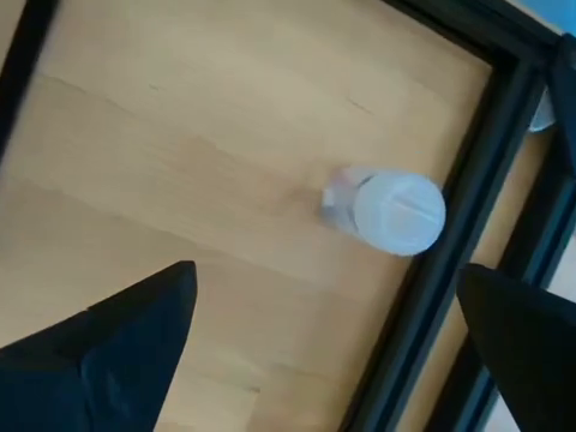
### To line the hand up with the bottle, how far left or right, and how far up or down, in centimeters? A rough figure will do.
3 cm to the right, 0 cm up

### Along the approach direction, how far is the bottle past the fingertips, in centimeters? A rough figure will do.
4 cm

